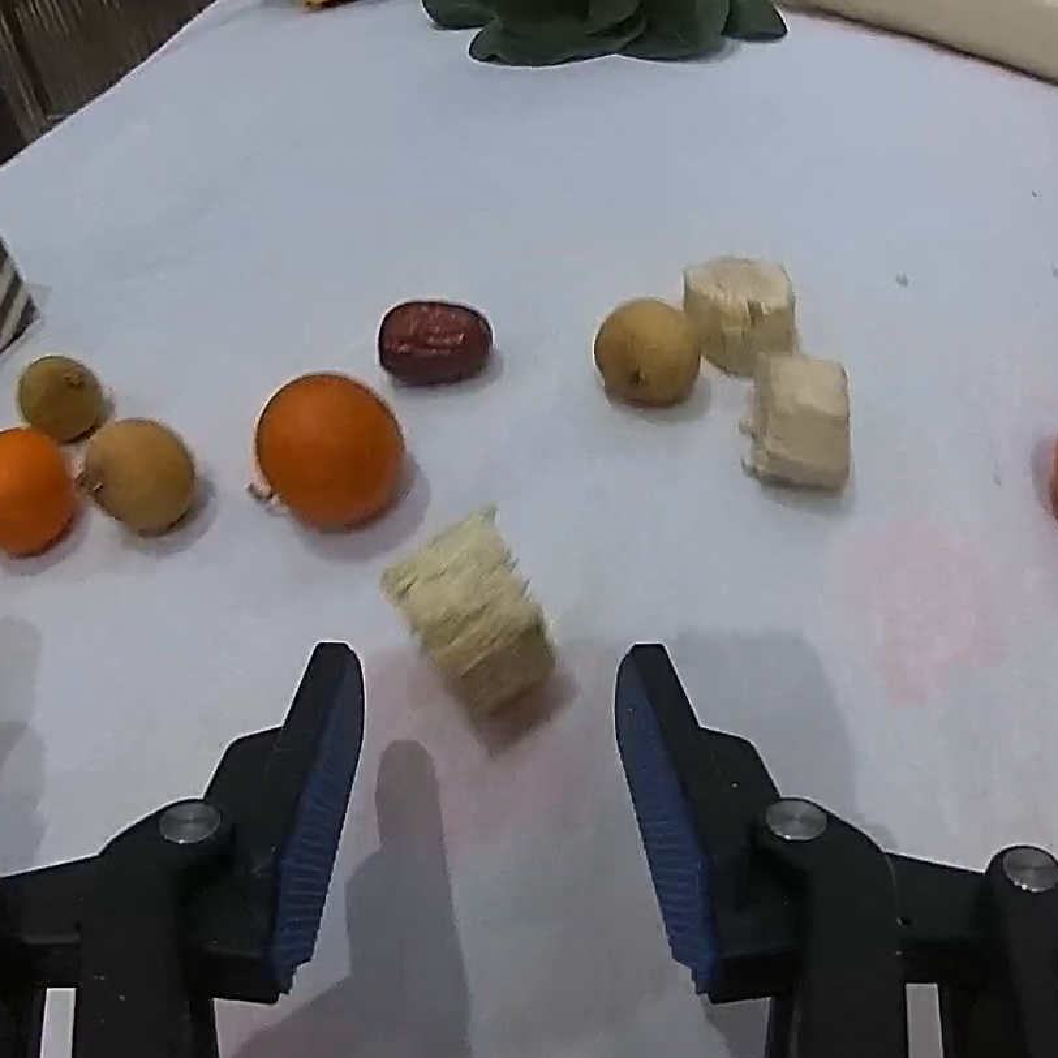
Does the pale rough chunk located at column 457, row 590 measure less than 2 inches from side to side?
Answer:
yes
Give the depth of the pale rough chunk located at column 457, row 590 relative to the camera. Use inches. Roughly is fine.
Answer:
roughly 5 inches
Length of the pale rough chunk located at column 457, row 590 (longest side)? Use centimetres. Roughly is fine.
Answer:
roughly 3 centimetres
